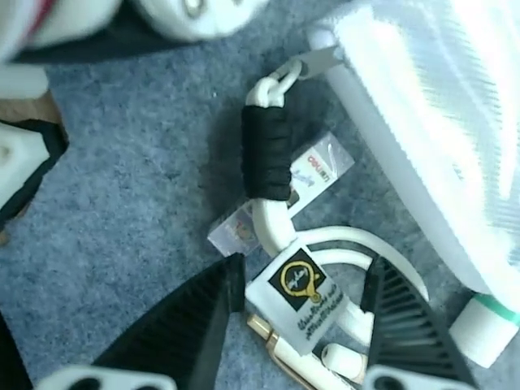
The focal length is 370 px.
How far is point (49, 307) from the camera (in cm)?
15.5
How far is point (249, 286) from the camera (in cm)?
11.6
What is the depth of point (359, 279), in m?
0.162
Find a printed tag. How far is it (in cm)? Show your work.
Position in the image: (293, 292)
Edge pixels: (272, 325), (325, 273)
Span in pixels = √((325 − 272)² + (325 − 273)²) = 74 px
True span ≈ 2.4 cm
Distance from the camera = focal length × true span ÷ span in pixels = 370 × 2.4 ÷ 74 = 12.0 cm
